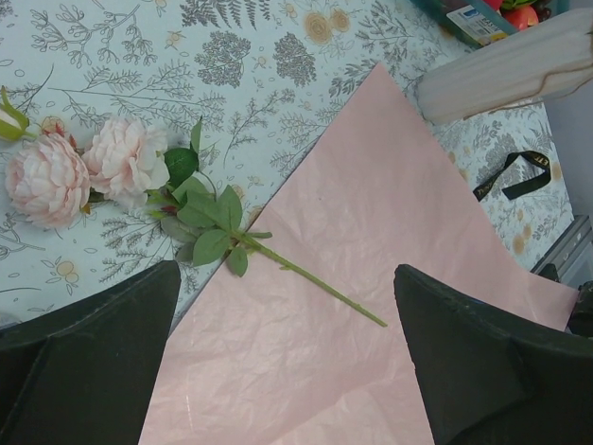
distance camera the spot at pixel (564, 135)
approximately 78.1 cm

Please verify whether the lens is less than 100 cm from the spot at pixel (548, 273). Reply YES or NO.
YES

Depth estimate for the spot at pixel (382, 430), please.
approximately 48.5 cm

